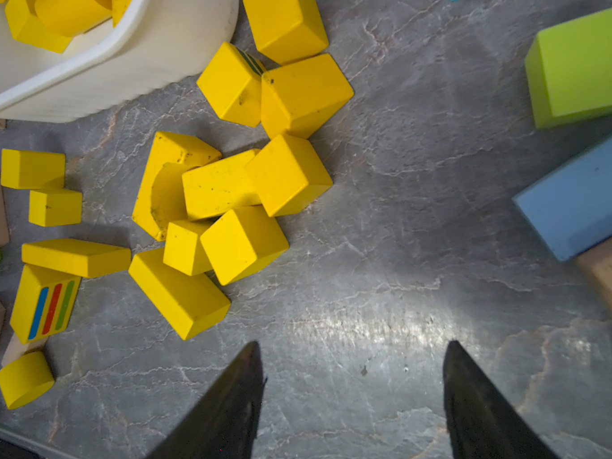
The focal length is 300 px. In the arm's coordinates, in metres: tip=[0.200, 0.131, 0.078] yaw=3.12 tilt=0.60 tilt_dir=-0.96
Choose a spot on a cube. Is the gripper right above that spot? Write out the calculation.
Cube: at (283, 13)
Spot straight below the gripper: (400, 295)
Offset right in the image: about -0.052 m
Offset up in the image: about 0.133 m
Image right, in the arm's axes = (cos(yaw), sin(yaw)) = (cos(3.12), sin(3.12)) = (-1.000, 0.022)
Image up, in the arm's axes = (-sin(yaw), cos(yaw)) = (-0.022, -1.000)
Move = offset right * image right + offset up * image up = -0.052 * (-1.000, 0.022) + 0.133 * (-0.022, -1.000) = (0.049, -0.134) m
New position = tip + move = (0.200, 0.131) + (0.049, -0.134) = (0.249, -0.003) m
Distance to move = sqrt(0.049^2 + (-0.134)^2) = 0.143 m
Lined up (within 0.02 m)? 0.143 >= 0.02, so no
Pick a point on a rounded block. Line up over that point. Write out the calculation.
Rounded block: at (26, 379)
Spot straight below the gripper: (400, 295)
Offset right in the image: about -0.331 m
Offset up in the image: about -0.107 m
Image right, in the arm's axes = (cos(yaw), sin(yaw)) = (cos(3.12), sin(3.12)) = (-1.000, 0.022)
Image up, in the arm's axes = (-sin(yaw), cos(yaw)) = (-0.022, -1.000)
Move = offset right * image right + offset up * image up = -0.331 * (-1.000, 0.022) + (-0.107) * (-0.022, -1.000) = (0.333, 0.100) m
New position = tip + move = (0.200, 0.131) + (0.333, 0.100) = (0.533, 0.231) m
Distance to move = sqrt(0.333^2 + 0.100^2) = 0.348 m
Lined up before the move (within 0.02 m)? 0.348 >= 0.02, so no
